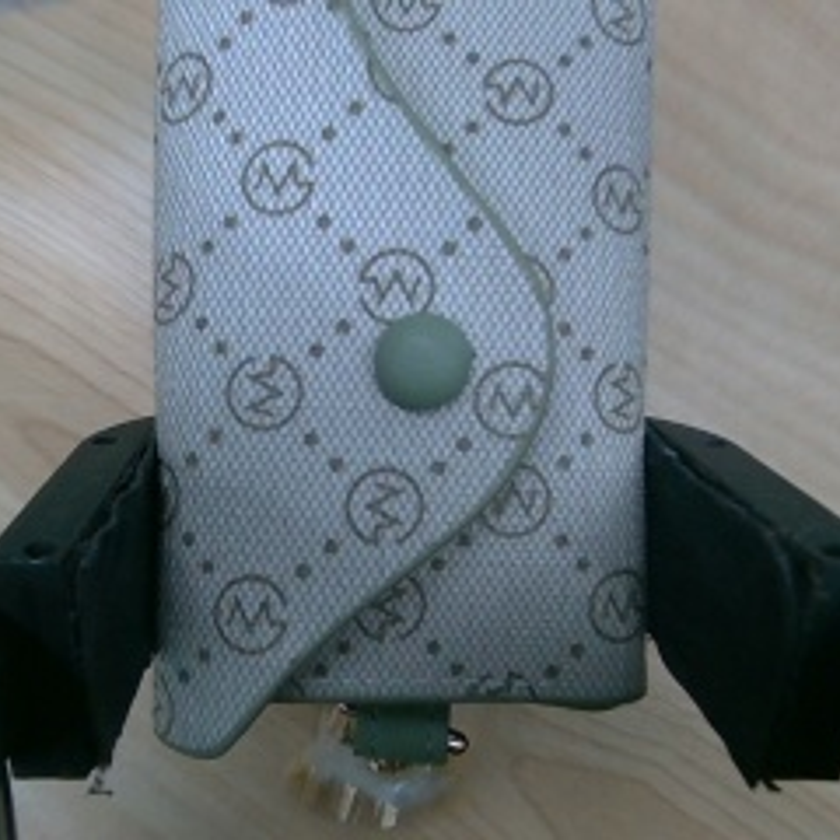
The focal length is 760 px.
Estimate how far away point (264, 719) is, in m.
0.139
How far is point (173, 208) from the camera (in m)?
0.085
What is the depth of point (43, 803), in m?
0.136
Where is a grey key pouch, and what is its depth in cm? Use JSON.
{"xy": [400, 351], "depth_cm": 8.1}
